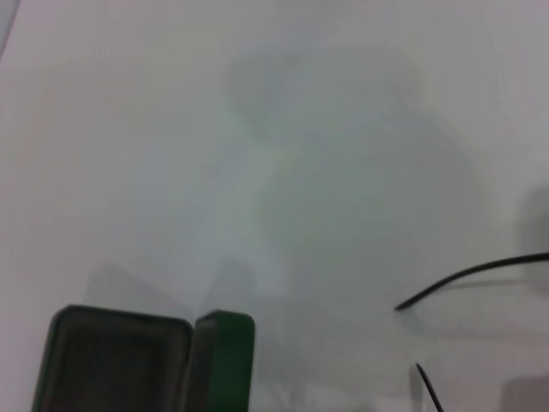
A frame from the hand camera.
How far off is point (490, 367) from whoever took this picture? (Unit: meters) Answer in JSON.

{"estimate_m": 0.218}

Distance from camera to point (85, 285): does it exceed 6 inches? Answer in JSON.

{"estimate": true}

